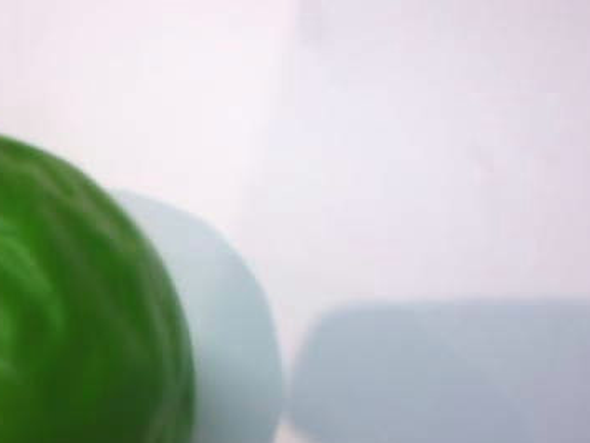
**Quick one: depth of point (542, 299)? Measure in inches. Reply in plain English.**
It's about 5.7 inches away.

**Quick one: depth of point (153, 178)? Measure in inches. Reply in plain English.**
It's about 6.3 inches away.

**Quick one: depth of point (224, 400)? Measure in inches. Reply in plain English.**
It's about 5.7 inches away.

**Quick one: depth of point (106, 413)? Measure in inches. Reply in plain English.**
It's about 3.5 inches away.

